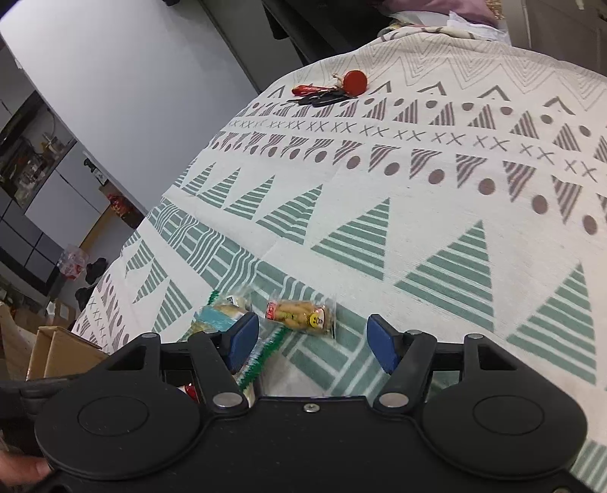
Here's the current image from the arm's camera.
The surface at (x=334, y=382) lies at roughly 0.16 m from the camera.
The surface at (x=114, y=366) appears at a camera distance of 0.06 m.
The surface at (x=377, y=240) is at a depth of 0.21 m.
Measured from the camera, the surface at (x=388, y=237) is 0.21 m away.
Along the camera's viewing axis, the surface at (x=71, y=244) is 1.73 m out.
Of the two, the surface at (x=391, y=273) and the surface at (x=79, y=236), the farther is the surface at (x=79, y=236).
